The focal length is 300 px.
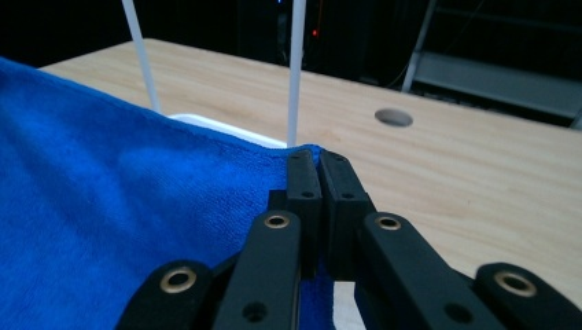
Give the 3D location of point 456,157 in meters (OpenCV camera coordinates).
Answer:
(0.182, -0.008, 0.327)

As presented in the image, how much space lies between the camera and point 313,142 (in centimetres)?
34.0

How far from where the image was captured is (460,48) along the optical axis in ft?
5.438

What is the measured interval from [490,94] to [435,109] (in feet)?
4.183

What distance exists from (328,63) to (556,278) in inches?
73.40

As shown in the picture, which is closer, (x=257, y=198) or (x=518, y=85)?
(x=257, y=198)

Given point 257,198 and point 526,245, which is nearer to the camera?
point 257,198

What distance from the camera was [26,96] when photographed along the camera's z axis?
18.8 cm

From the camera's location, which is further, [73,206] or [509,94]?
[509,94]

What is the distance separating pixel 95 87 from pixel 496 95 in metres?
1.609

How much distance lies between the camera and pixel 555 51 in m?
1.485

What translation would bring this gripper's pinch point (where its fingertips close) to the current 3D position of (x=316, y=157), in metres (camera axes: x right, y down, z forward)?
(0.001, -0.009, 0.002)

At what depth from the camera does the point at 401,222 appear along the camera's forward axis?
0.070m

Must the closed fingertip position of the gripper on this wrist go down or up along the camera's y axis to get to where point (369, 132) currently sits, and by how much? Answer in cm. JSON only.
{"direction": "up", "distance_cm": 4.5}

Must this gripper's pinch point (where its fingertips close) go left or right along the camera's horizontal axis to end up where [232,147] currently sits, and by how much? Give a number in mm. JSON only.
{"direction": "left", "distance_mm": 34}

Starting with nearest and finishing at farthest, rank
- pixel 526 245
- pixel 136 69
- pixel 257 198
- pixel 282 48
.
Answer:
pixel 257 198 < pixel 526 245 < pixel 136 69 < pixel 282 48

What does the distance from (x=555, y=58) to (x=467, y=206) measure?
1.796 meters

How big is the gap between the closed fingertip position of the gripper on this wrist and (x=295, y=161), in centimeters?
1.6

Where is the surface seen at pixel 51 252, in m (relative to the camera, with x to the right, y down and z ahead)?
(-0.145, 0.053, 0.180)

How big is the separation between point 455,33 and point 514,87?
45.0 cm

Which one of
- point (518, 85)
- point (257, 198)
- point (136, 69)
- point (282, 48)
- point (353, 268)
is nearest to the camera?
point (353, 268)

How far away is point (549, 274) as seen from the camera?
0.709 feet

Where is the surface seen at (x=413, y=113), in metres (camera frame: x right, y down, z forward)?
(0.168, -0.070, 0.406)

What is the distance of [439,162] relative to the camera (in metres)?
0.318

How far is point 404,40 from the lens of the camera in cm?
177.2

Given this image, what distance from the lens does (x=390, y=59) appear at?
1.873m

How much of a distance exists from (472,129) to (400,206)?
0.192 metres
